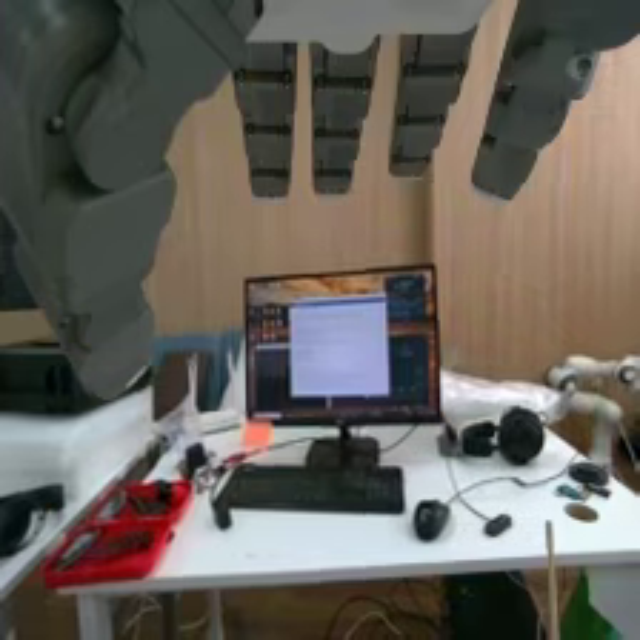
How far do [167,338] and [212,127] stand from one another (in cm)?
112.1

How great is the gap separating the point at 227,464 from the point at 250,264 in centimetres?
171.4

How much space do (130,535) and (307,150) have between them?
2226 millimetres

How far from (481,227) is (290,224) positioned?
1.238 m

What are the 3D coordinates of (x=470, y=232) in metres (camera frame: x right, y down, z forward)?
(0.908, -0.402, 2.432)

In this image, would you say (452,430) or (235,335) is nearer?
(452,430)

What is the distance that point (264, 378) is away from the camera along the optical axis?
1103mm

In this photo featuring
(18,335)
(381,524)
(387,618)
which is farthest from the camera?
(18,335)

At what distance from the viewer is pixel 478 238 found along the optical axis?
2.436m

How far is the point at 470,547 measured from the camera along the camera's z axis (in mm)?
733

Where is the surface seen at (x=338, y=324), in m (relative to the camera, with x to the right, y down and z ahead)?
(0.039, 0.012, 1.079)

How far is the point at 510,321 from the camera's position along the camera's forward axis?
2476 millimetres

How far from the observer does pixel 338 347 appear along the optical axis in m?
1.075

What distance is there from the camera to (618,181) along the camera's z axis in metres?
2.469

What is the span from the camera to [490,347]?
2476 mm

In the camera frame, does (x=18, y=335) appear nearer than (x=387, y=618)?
No

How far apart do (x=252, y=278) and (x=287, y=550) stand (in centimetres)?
57.7

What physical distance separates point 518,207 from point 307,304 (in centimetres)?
191.3

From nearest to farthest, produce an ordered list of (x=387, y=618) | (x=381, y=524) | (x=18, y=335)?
(x=381, y=524), (x=387, y=618), (x=18, y=335)

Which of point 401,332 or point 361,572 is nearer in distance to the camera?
point 361,572

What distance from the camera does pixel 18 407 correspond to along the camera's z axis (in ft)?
3.497

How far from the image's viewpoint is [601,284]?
251.0 centimetres

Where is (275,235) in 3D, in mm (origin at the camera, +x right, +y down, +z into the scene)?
(-330, -426, 2676)
